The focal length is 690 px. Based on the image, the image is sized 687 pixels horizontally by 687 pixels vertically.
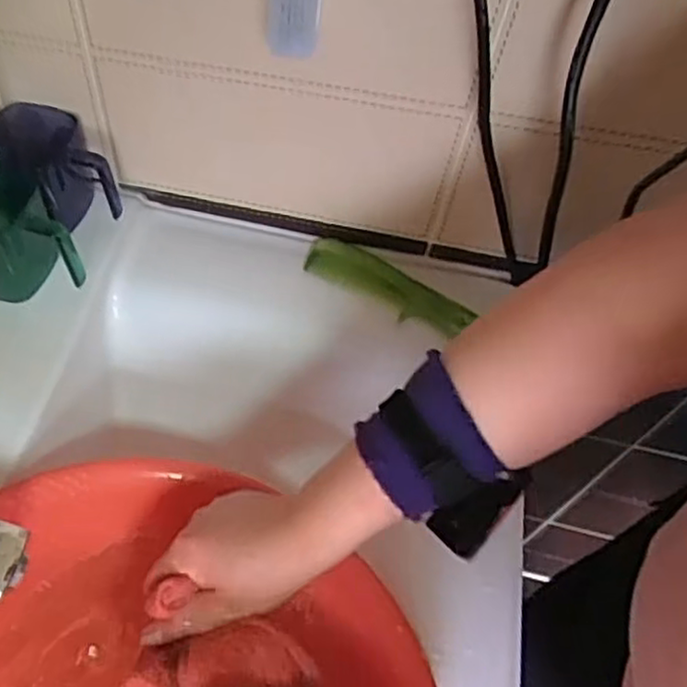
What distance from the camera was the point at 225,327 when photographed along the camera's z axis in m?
0.633

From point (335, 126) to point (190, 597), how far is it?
349 millimetres

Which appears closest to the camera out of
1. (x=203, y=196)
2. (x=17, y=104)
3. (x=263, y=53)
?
(x=263, y=53)

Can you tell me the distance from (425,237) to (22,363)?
366 mm

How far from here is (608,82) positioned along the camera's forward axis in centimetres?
46.5

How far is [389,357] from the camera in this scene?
2.055 feet

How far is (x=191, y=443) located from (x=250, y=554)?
0.239 meters

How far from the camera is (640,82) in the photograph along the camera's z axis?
46.0 centimetres

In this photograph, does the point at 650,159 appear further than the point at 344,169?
No

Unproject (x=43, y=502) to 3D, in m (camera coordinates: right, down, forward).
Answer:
(-0.217, 0.112, 0.494)

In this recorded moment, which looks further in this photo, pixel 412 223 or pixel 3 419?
pixel 412 223

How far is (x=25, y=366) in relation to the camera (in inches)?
22.10

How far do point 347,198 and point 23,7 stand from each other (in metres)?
0.302

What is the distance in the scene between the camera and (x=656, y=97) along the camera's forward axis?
46.7 centimetres

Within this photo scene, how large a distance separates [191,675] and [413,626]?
16.2cm

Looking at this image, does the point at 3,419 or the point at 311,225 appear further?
the point at 311,225

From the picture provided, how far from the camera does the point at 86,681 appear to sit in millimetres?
509

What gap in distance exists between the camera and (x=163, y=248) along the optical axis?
0.629 m

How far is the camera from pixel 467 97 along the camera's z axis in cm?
48.8

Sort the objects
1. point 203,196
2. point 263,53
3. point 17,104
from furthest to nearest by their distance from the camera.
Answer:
point 203,196, point 17,104, point 263,53

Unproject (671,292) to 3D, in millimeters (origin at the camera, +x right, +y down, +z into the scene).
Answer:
(149, -26, 340)

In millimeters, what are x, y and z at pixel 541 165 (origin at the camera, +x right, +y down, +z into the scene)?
(146, -136, 528)

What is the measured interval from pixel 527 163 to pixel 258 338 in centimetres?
27.3
